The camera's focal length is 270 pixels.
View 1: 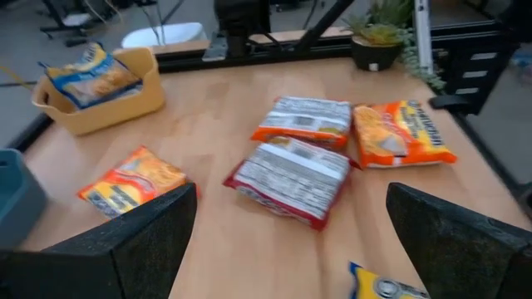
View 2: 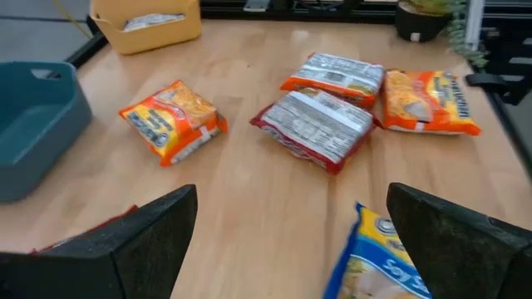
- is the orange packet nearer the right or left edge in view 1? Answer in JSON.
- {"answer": "left"}
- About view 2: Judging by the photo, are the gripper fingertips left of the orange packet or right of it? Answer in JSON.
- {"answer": "left"}
